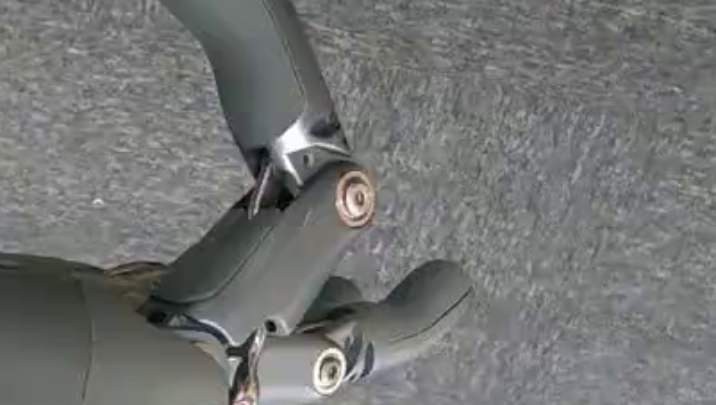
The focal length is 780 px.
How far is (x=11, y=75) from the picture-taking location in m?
0.83

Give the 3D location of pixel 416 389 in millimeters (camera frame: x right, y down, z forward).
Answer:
(84, 272, 1139)

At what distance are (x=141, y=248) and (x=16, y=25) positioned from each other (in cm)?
32.1

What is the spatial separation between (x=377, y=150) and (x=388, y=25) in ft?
0.51

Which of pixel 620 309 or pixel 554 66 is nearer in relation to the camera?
pixel 554 66

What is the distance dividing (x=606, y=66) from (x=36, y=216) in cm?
69.7

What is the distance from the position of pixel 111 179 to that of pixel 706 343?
824mm

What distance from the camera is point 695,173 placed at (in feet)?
3.04

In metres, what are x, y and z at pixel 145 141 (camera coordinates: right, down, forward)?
(-0.249, -0.071, 0.889)

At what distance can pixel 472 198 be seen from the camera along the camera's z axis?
0.94 meters

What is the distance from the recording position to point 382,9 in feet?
2.61

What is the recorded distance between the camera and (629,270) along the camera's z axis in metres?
1.01

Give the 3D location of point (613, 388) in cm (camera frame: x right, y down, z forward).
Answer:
(36.6, 26.7, 114.1)

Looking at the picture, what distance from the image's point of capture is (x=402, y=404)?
1.16 m

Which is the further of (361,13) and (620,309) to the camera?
(620,309)

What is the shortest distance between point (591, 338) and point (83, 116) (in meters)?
0.73

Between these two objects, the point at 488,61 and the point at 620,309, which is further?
the point at 620,309

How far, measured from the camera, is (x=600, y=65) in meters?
0.84

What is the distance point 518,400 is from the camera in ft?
3.79

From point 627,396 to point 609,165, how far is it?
1.358 feet

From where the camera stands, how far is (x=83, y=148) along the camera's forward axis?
893 millimetres
